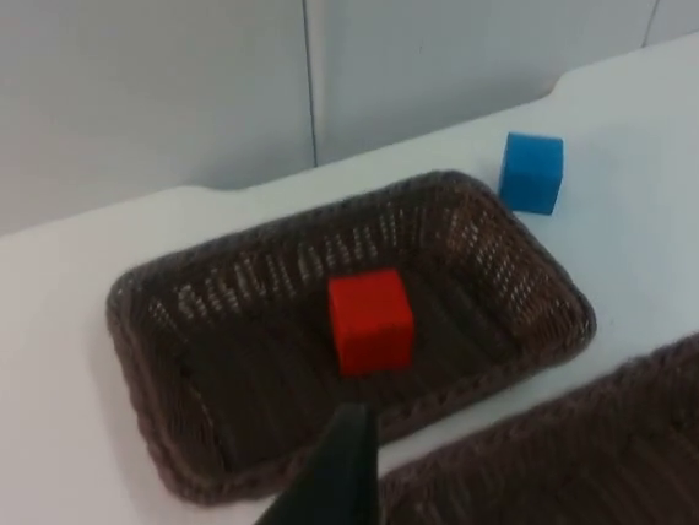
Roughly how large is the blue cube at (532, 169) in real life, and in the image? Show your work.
Real span ≈ 6.5 cm
Endpoints: (526, 211), (537, 136)
Span in the image = √((537 - 526)² + (211 - 136)²) = 76 px
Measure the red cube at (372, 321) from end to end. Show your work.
Real span ≈ 6.7 cm
Endpoints: (365, 274), (380, 369)
Span in the image = √((380 - 365)² + (369 - 274)²) = 96 px
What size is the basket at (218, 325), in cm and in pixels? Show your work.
Real span ≈ 29.1 cm
Endpoints: (136, 409), (532, 239)
Span in the image = √((532 - 136)² + (409 - 239)²) = 431 px
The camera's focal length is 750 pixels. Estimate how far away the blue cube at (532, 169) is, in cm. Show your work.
Distance from the camera = focal length × real span / span in the image = 750 × 6.5 / 76 = 64.1 cm
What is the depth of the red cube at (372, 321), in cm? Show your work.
Distance from the camera = focal length × real span / span in the image = 750 × 6.7 / 96 = 52.3 cm
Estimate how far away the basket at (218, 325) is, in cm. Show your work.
Distance from the camera = focal length × real span / span in the image = 750 × 29.1 / 431 = 50.6 cm
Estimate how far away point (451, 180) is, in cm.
59.2
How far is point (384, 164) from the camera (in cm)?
70.5
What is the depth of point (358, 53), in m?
0.67
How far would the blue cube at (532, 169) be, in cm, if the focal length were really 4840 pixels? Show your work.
Distance from the camera = focal length × real span / span in the image = 4840 × 6.5 / 76 = 413.9 cm
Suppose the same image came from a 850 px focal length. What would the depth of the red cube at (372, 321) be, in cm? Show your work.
Distance from the camera = focal length × real span / span in the image = 850 × 6.7 / 96 = 59.3 cm
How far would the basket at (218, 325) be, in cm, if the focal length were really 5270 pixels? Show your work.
Distance from the camera = focal length × real span / span in the image = 5270 × 29.1 / 431 = 355.8 cm
